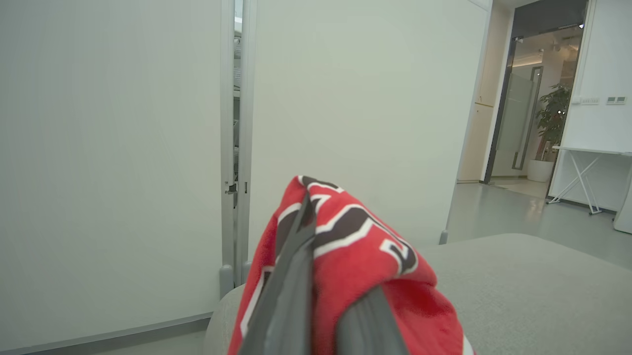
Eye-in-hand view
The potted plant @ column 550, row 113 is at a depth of 12.1 feet.
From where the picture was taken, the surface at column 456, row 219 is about 6.8 feet away.
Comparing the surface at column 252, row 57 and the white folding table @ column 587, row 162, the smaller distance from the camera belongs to the surface at column 252, row 57.
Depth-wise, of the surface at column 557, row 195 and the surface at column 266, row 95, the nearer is the surface at column 266, row 95.
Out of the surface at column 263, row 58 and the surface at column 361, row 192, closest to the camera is the surface at column 263, row 58.
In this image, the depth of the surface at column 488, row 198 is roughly 9.2 feet.
